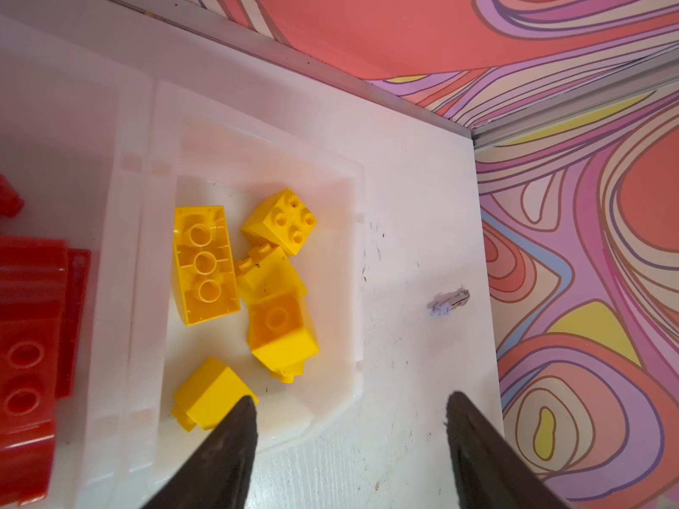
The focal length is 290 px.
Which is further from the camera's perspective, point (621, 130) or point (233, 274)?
point (621, 130)

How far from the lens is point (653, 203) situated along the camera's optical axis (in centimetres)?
38.0

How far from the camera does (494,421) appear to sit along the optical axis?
0.47 meters

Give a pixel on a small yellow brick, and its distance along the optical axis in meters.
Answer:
(208, 394), 0.166 meters

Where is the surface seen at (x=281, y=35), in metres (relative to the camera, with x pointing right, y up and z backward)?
(-0.053, 0.190, -0.264)

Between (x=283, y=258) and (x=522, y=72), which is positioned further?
(x=522, y=72)

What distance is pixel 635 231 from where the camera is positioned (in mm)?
397

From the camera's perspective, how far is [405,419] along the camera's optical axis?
325 millimetres

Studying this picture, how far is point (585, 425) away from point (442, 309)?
337 mm

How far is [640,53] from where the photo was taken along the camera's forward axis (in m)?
0.35

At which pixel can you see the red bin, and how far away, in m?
(121, 264), 0.108 m

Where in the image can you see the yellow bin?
(355,273)

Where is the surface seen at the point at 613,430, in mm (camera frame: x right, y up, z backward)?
(421, -254, -431)

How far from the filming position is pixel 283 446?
183mm

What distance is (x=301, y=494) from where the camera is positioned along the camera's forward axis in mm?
234

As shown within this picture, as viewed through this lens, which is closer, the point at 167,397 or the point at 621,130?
the point at 167,397

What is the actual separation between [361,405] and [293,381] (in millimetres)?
109

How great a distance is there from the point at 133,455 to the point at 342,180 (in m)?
0.16

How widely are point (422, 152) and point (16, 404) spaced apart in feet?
1.32

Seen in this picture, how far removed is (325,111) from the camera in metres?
0.28
